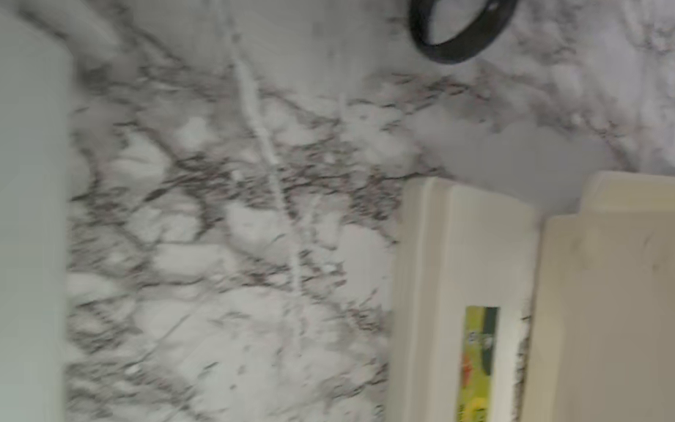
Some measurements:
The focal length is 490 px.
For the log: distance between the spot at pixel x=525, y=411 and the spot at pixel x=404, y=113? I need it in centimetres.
19.3 centimetres
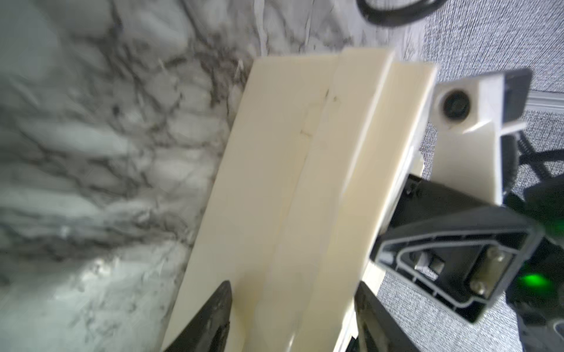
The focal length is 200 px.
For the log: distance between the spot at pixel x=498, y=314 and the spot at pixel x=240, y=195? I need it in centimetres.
90.4 centimetres
